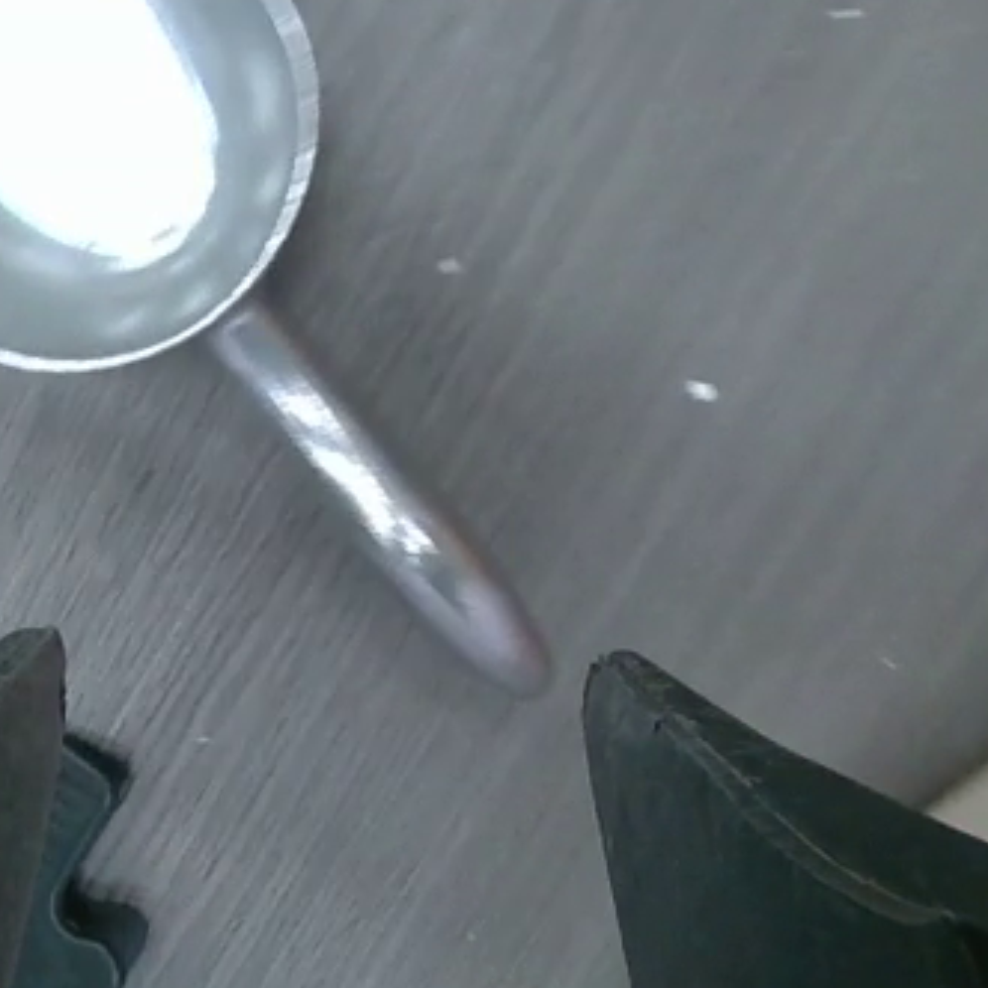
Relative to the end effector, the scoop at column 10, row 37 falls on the left.
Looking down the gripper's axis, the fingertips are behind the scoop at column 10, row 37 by 0.129 m.
